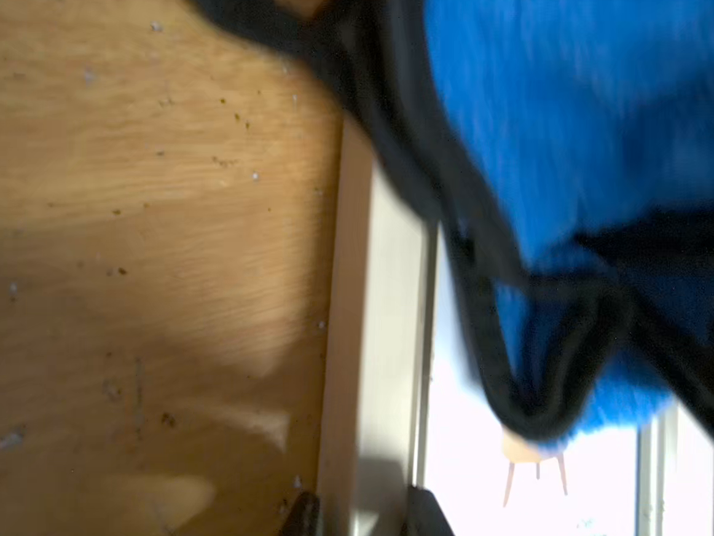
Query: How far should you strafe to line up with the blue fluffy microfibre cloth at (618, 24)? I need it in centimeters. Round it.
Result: The lateral move that lines the hand up with the blue fluffy microfibre cloth at (618, 24) is 5 centimeters right.
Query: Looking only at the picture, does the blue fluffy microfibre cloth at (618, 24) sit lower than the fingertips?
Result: No.
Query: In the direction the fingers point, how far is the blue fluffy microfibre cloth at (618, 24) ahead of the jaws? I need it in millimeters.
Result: The remaining forward travel before the fingers are even with the blue fluffy microfibre cloth at (618, 24) is 26 millimeters.
